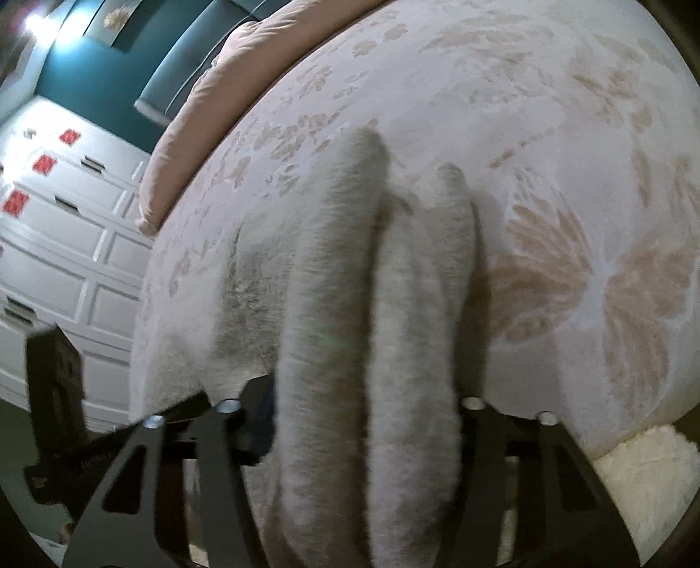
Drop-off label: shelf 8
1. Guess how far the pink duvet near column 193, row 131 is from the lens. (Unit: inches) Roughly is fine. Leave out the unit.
25
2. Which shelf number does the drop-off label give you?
The label gives shelf 8.
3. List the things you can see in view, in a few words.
Bed, printed cover, grey cloth, pink roll, white furniture, wall picture, gripper
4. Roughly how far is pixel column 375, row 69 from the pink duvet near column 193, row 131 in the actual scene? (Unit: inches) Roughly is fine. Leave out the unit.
27
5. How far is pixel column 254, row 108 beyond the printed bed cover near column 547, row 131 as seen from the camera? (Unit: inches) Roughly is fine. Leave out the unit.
18
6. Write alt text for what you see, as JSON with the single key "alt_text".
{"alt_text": "A robot gripper around a folded fuzzy grey cloth on a bed with a pale printed cover, with white furniture and a teal wall behind."}
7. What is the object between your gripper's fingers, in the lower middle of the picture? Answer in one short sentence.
It is a soft, fuzzy grey cloth or blanket bunched into folds.
